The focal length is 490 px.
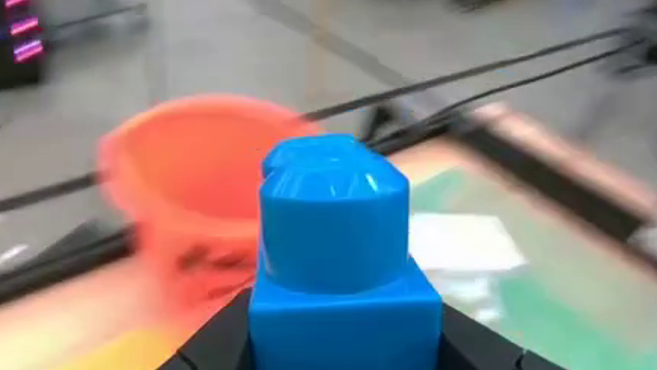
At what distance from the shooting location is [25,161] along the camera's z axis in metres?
1.840

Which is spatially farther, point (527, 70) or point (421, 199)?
point (527, 70)

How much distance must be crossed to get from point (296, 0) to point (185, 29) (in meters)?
1.036

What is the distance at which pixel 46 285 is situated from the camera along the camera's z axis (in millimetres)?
388

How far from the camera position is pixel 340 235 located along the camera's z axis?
0.262 feet

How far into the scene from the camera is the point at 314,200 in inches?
3.11

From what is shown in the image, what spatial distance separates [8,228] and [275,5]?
100.31 inches

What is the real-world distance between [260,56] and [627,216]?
253.5 centimetres

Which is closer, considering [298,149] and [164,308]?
[298,149]

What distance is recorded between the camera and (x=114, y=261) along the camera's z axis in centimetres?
42.6

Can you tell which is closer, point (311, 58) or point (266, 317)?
point (266, 317)

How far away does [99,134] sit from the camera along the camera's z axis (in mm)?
2067

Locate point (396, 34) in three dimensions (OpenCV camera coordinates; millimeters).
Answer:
(463, -1043, 3554)

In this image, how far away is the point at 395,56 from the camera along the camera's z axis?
127.72 inches

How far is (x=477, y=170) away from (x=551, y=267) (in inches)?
7.28

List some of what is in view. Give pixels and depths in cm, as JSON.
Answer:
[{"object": "blue brick", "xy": [330, 307], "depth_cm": 7.9}]

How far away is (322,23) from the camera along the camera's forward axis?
347.6 centimetres

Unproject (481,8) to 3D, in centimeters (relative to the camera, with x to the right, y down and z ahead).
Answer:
(126.3, -146.7, 433.5)
